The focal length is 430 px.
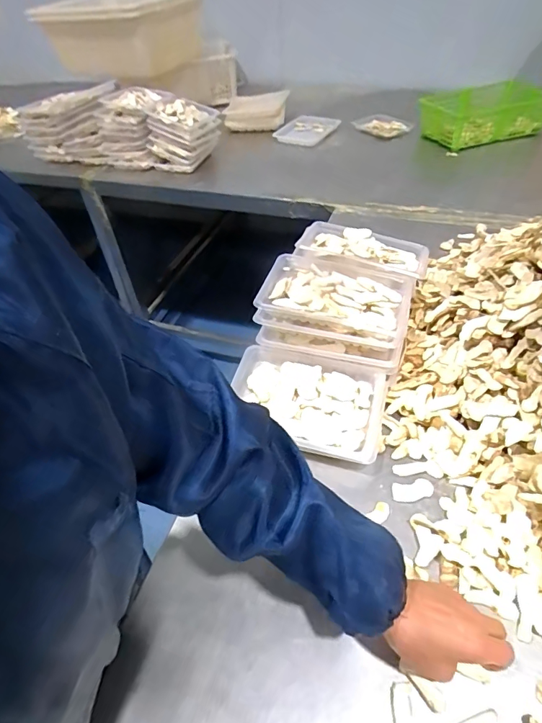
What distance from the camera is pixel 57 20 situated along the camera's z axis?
1.733 metres

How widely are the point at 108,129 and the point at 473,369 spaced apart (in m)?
1.217

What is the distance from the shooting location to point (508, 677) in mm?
414

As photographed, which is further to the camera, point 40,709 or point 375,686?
point 375,686

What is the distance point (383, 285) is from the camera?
0.660m

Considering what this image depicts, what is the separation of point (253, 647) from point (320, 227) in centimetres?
66.7

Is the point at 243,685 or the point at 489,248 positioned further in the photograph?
the point at 489,248

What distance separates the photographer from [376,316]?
62.2 cm

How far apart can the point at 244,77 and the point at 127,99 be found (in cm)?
124.3

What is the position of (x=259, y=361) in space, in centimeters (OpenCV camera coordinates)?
(-1.8, -0.1, 66.8)

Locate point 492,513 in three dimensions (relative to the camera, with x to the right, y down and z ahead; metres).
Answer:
(0.258, 0.177, 0.506)

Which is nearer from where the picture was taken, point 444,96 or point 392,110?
point 444,96

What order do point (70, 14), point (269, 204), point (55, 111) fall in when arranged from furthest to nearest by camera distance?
point (70, 14) > point (55, 111) > point (269, 204)

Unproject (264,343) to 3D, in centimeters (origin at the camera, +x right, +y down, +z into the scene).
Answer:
(-0.9, -2.8, 65.8)

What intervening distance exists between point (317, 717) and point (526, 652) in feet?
0.700

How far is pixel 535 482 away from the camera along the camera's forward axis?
0.474 m

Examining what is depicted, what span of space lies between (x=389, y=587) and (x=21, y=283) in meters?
0.342

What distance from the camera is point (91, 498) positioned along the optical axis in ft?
0.740

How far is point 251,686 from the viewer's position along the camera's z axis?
419 mm

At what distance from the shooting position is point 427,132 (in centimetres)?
144.5

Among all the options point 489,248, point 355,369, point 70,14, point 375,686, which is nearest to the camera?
point 375,686

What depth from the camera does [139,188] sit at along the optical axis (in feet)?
4.478

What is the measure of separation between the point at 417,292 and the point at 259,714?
625 millimetres
